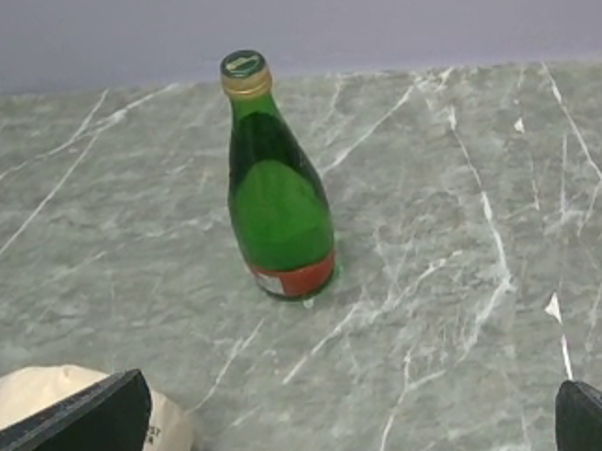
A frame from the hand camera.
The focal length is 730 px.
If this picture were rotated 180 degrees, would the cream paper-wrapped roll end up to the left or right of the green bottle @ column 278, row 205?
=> right
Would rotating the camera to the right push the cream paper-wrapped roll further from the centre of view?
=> yes
